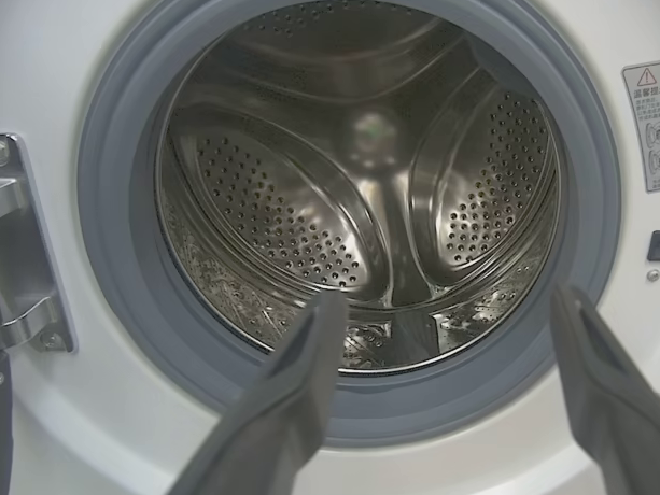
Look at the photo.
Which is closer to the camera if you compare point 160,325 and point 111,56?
Point 111,56.
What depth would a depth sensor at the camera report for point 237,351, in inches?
About 16.4 inches.
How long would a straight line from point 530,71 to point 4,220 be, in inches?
About 12.4 inches.
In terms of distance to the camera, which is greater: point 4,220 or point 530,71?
Point 4,220.
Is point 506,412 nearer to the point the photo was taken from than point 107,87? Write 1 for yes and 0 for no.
0
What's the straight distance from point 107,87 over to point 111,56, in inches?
About 0.7 inches.
